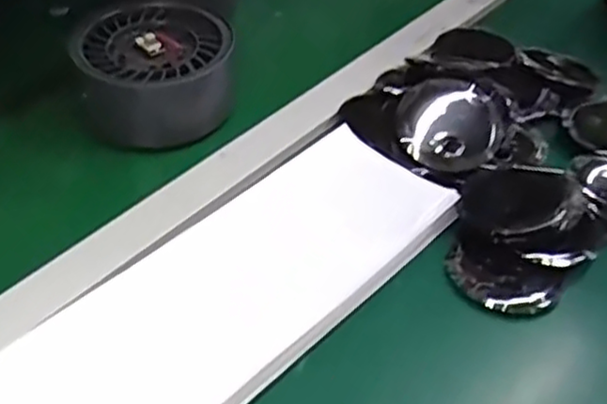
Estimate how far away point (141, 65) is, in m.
0.590
